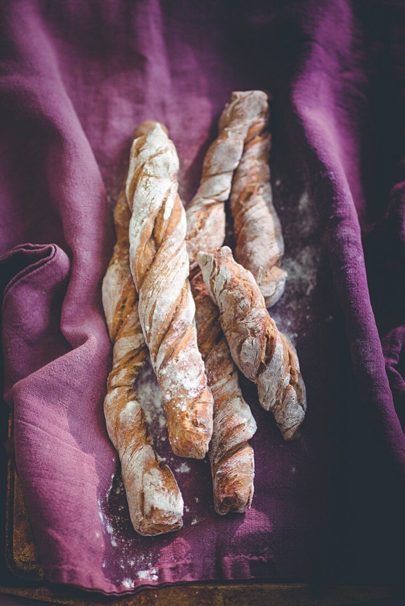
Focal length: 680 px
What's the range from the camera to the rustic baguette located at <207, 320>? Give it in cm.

approximately 47.8 cm

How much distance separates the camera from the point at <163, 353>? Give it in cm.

approximately 44.5 cm

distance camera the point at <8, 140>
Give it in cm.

approximately 53.4 cm

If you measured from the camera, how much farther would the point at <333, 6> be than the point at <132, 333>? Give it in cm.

approximately 8.1 cm

